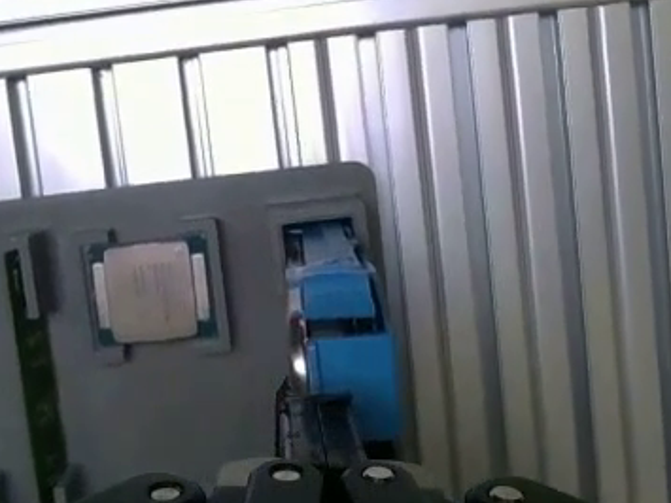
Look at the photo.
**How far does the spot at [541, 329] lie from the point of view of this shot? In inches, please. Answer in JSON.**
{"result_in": 13.7}

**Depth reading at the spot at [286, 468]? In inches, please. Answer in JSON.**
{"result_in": 4.5}

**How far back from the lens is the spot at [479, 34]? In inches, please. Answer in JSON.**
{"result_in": 12.9}

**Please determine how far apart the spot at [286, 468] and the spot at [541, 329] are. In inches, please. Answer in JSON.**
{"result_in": 10.0}

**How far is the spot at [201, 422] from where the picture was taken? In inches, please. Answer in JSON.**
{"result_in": 13.3}

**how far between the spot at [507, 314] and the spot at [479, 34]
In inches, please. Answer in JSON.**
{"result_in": 5.0}

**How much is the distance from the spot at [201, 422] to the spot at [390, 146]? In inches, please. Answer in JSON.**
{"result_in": 5.9}

